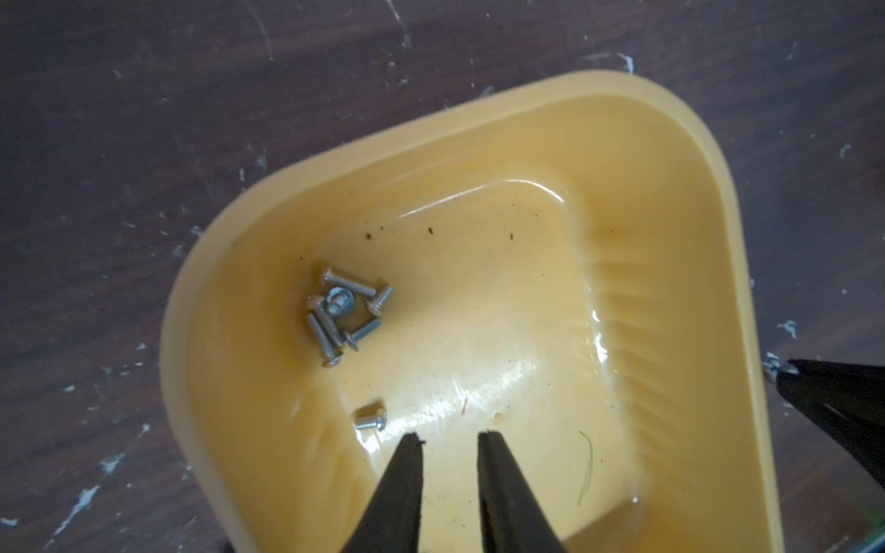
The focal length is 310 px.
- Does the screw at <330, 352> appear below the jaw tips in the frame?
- No.
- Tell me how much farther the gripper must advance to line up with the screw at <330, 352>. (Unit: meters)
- 0.043 meters.
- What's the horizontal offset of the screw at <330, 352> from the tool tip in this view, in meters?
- Left by 0.050 meters.
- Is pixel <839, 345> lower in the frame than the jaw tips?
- No.
